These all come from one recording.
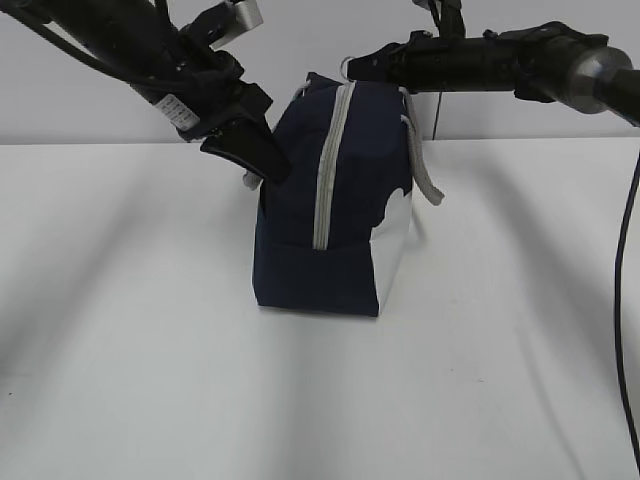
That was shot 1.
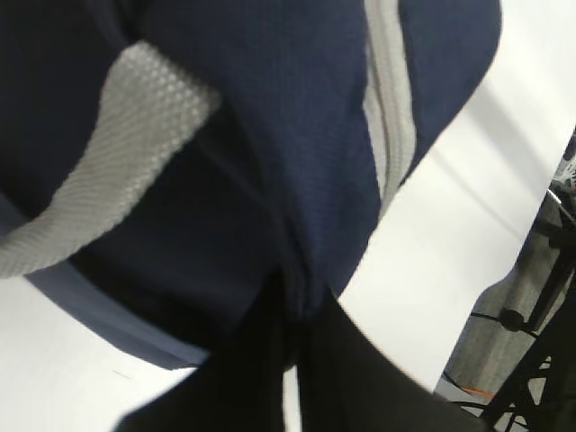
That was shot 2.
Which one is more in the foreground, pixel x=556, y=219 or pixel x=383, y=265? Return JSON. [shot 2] {"estimate": "pixel x=383, y=265"}
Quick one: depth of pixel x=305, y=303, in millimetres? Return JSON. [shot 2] {"estimate_mm": 95}
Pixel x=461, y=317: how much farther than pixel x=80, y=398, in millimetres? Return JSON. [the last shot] {"estimate_mm": 146}
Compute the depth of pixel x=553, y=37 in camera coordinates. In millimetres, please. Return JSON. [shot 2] {"estimate_mm": 516}
